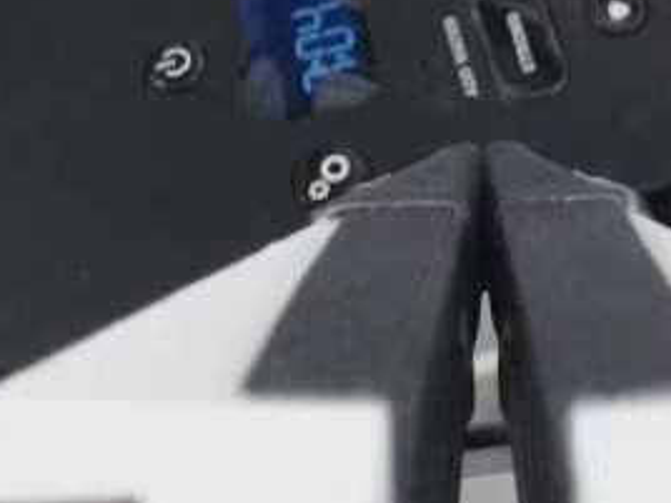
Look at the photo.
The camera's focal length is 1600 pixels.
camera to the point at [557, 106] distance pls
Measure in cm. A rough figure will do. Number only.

22

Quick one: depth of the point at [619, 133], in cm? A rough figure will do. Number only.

22

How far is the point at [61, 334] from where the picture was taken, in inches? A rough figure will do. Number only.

9

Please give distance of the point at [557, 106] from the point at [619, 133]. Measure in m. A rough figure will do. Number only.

0.01

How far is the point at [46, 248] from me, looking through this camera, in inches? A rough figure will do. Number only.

9

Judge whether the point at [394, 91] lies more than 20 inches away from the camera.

no

